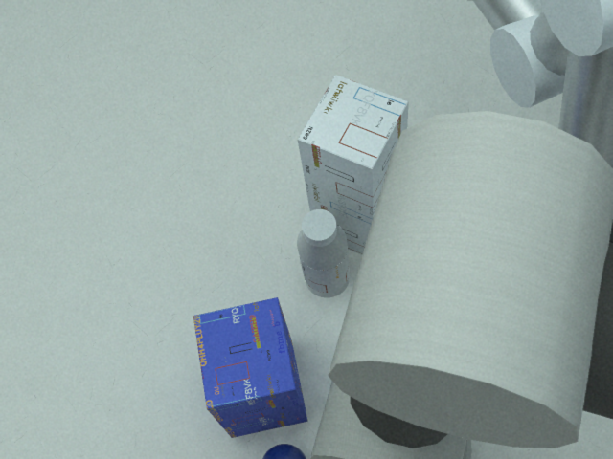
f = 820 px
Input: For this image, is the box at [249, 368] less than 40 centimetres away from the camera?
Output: nope
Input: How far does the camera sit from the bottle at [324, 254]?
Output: 72.0 centimetres
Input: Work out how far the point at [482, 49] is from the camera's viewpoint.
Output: 91.5 centimetres
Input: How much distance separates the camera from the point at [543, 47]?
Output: 51.2 centimetres
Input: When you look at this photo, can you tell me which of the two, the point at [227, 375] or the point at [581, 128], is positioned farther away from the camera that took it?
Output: the point at [227, 375]
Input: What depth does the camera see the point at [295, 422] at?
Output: 74.7 centimetres
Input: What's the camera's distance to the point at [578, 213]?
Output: 30.9 centimetres
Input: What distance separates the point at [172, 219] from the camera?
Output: 85.6 centimetres
